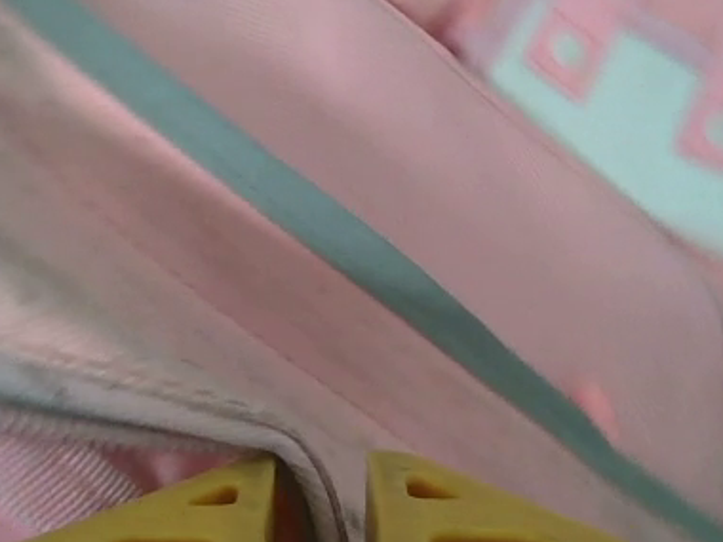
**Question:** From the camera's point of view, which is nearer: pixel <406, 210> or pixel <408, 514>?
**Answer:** Pixel <408, 514> is closest.

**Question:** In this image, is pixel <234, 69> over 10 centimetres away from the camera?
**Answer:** yes

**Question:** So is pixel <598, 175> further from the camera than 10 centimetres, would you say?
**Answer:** yes

